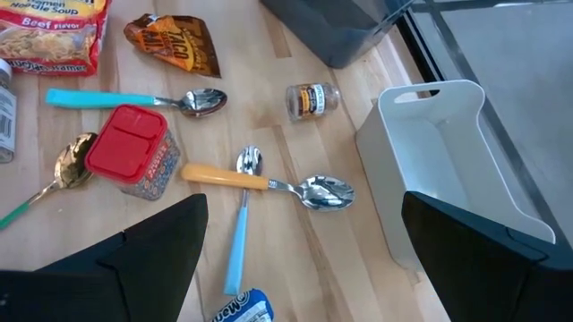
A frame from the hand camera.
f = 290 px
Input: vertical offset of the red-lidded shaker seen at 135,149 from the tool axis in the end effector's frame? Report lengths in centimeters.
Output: down 2.2 centimeters
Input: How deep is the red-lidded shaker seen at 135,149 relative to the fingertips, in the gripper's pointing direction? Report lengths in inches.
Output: 5.2 inches
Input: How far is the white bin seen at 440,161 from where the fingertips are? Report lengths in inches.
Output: 13.0 inches
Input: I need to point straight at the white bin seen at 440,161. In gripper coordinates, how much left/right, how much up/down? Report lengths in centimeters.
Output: right 19.0 centimeters; down 8.0 centimeters
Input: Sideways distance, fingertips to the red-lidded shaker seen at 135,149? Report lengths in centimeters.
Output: left 13.5 centimeters
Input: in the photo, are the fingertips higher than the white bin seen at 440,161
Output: no
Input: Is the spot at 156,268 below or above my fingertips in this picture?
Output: below
